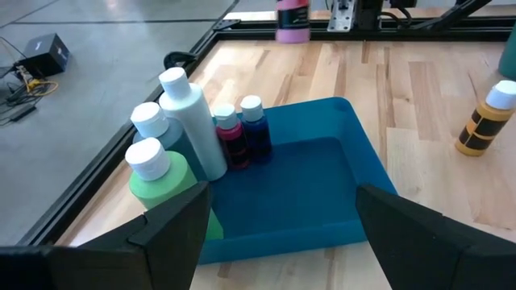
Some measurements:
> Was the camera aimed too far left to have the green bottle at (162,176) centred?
No
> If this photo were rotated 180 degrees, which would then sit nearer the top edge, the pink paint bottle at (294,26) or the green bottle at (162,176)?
The green bottle
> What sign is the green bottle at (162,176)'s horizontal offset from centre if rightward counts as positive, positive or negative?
Negative
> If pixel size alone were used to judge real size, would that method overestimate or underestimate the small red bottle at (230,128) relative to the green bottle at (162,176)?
Underestimate
